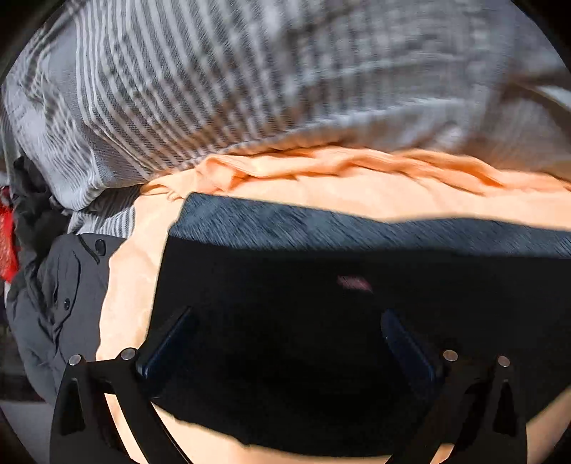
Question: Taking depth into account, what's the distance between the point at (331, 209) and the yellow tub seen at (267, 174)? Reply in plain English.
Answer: This photo doesn't show any yellow tub.

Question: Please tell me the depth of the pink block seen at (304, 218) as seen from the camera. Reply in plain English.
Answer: I don't see any pink block in this image.

